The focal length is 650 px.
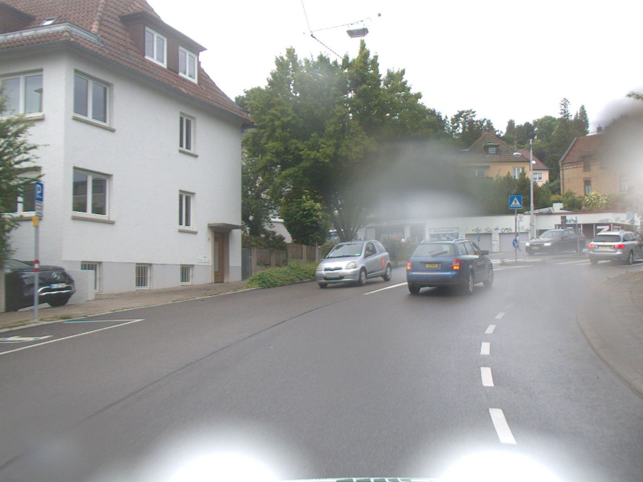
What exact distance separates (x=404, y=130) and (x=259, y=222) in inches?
416

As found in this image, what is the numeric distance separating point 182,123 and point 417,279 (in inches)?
684

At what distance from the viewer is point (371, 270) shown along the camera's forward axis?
22553 mm

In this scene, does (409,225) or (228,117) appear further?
(409,225)

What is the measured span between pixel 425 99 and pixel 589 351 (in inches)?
967

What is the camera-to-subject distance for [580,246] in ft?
113

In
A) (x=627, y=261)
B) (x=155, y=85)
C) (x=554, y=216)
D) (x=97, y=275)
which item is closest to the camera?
(x=97, y=275)

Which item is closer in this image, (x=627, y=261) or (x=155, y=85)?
(x=155, y=85)

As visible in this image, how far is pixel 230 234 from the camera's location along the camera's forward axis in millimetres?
29488

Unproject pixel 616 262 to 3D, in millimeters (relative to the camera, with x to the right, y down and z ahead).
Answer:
(13767, 931, 29688)

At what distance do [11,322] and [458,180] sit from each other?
2222 inches

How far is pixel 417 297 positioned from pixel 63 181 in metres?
11.5

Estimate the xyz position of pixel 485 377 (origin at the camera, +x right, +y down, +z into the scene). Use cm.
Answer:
(184, 146, 723)

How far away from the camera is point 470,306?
47.1ft

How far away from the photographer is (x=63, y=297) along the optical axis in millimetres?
17947

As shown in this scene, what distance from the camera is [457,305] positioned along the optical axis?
14.6 metres

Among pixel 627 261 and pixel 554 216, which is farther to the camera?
pixel 554 216

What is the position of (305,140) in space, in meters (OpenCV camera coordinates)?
(-0.74, -4.60, 31.13)

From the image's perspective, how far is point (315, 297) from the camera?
17841 mm

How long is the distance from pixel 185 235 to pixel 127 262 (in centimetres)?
362

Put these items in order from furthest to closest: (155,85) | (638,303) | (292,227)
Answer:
1. (292,227)
2. (155,85)
3. (638,303)

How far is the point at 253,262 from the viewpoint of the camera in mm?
31782

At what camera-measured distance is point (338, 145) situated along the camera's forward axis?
30084 mm
